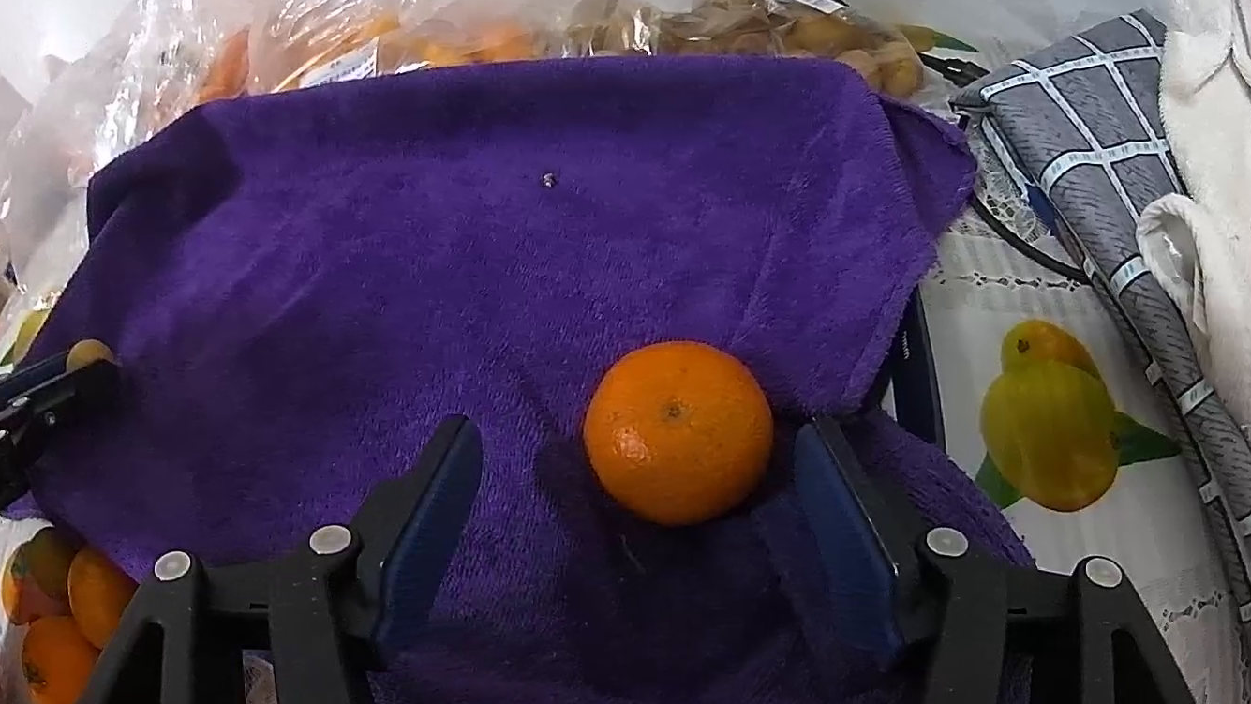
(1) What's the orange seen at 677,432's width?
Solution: Roughly 40 millimetres
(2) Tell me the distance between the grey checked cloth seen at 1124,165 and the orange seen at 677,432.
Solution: Roughly 180 millimetres
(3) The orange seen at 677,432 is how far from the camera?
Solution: Roughly 112 millimetres
